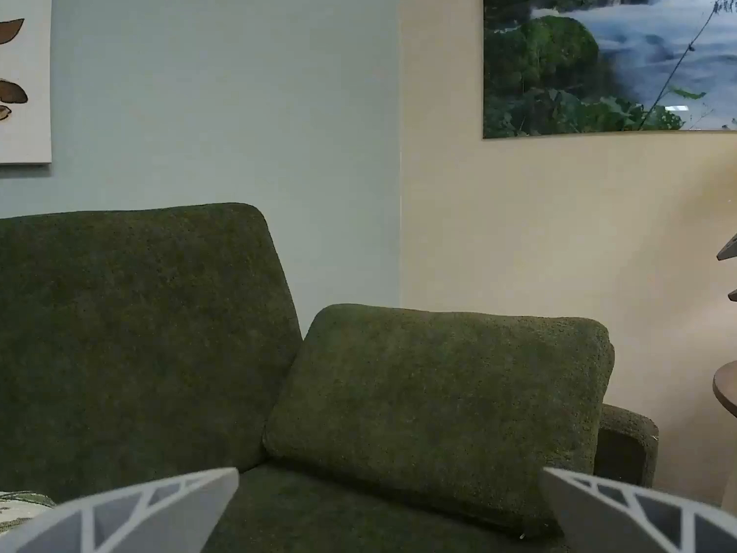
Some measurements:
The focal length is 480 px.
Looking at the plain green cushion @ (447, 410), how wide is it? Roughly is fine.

~0.26 meters

